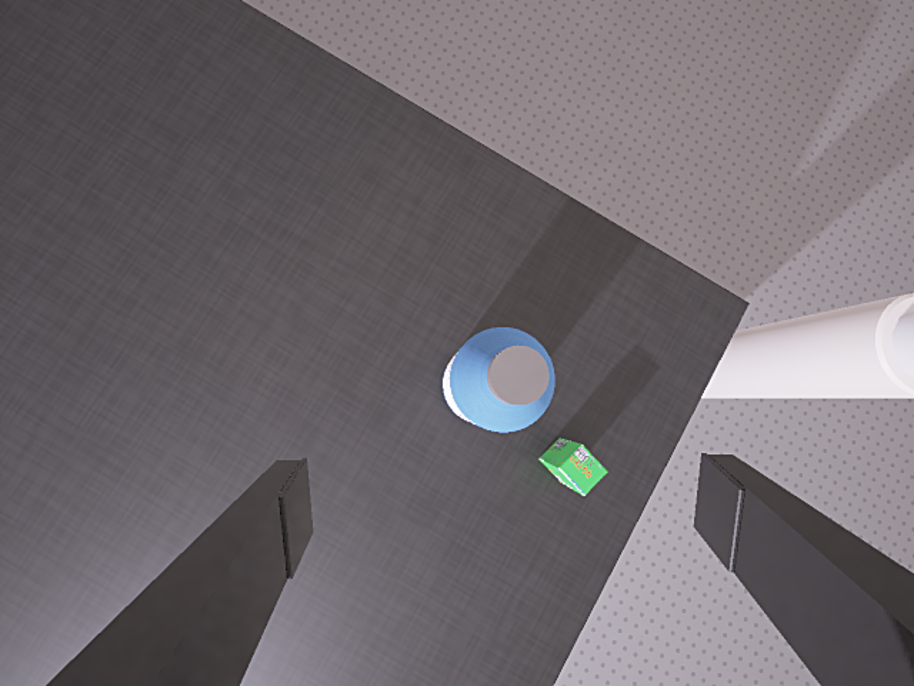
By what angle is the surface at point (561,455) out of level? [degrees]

89

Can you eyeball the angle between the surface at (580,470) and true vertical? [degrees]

90

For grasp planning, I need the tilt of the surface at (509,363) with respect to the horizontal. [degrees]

0

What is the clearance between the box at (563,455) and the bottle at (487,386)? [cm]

4.5

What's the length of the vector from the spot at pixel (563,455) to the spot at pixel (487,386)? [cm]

13.1

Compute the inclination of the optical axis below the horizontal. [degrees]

83

